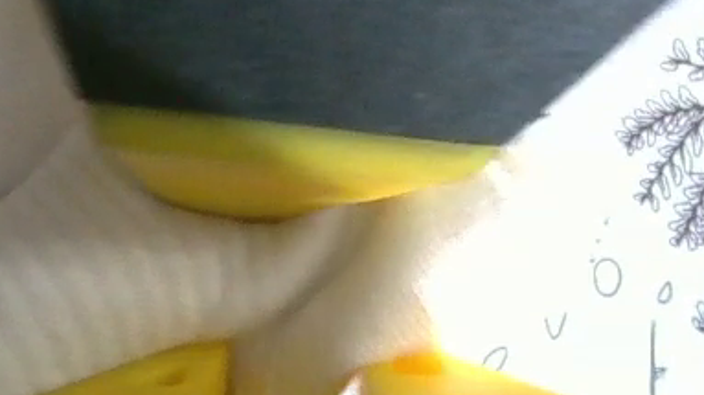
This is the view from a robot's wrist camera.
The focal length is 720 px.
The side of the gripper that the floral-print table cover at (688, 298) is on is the right.
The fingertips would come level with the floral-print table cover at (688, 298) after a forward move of 3.0 cm.
